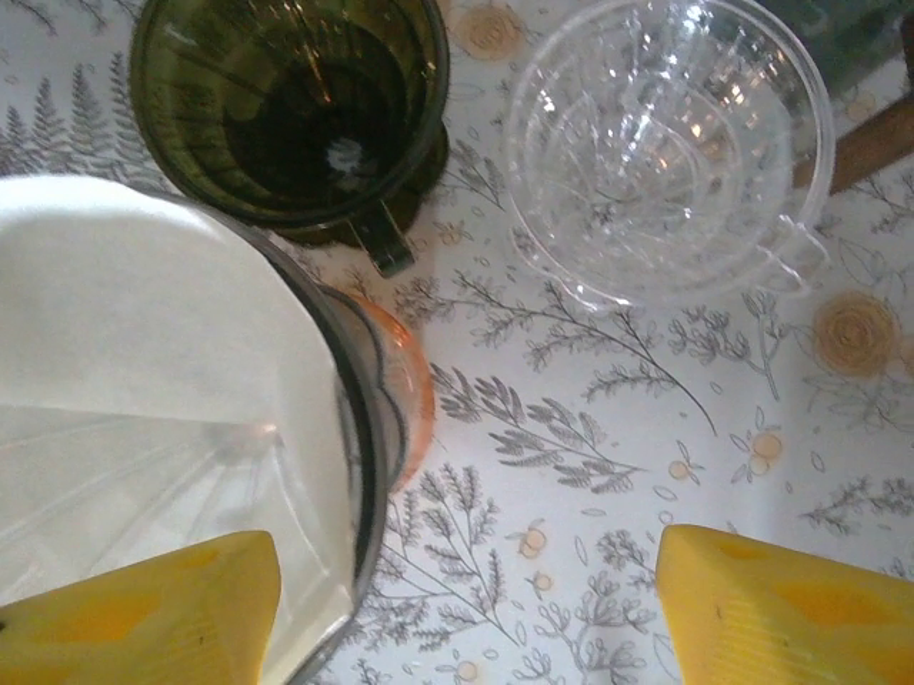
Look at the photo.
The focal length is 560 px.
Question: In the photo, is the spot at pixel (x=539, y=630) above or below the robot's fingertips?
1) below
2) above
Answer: 1

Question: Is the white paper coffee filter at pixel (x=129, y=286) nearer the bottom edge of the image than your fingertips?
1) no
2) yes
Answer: 1

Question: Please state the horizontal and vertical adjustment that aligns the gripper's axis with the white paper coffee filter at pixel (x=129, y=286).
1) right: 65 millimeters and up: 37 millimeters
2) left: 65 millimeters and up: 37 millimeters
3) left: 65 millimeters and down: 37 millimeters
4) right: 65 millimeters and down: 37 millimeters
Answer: 2

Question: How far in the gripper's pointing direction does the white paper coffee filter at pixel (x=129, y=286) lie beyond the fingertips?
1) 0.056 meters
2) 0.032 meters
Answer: 2

